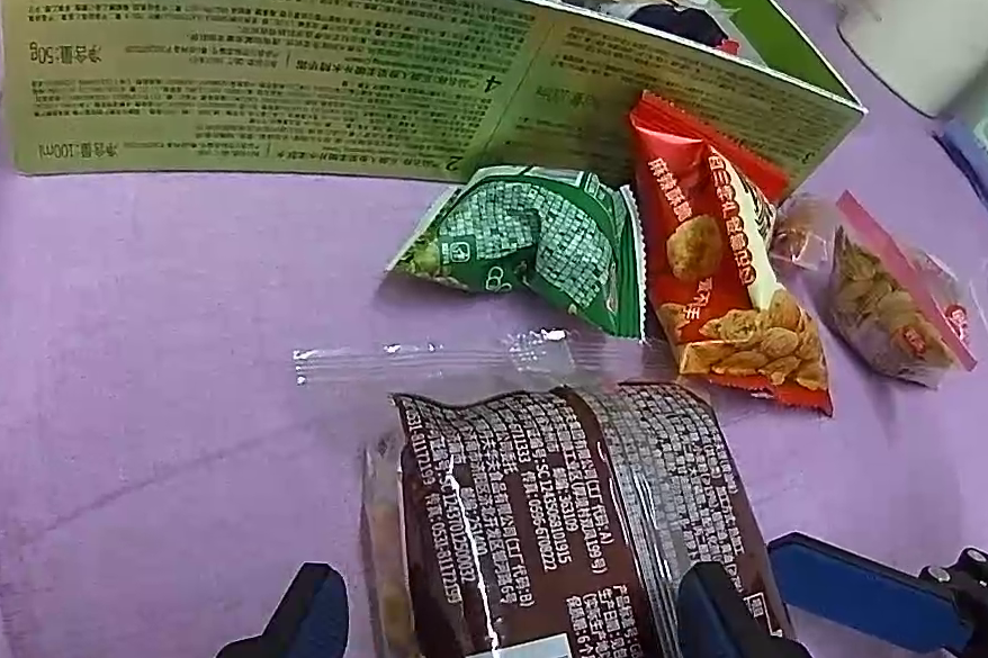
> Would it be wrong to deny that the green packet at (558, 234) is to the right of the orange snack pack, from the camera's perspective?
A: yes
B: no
B
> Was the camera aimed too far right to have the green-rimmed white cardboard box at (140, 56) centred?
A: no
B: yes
B
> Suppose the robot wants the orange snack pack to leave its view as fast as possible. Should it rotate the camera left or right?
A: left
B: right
A
